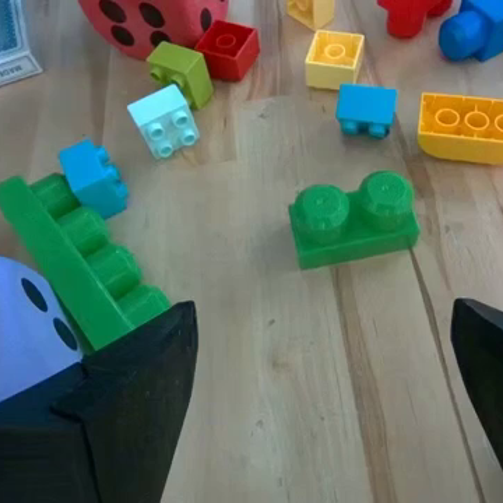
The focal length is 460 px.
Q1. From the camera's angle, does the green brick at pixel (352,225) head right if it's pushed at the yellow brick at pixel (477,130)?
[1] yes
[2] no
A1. [1]

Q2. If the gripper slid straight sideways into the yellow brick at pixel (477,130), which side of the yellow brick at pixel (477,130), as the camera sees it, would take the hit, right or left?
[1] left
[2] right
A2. [1]

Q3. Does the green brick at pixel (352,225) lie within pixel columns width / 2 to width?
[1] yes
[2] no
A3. [1]

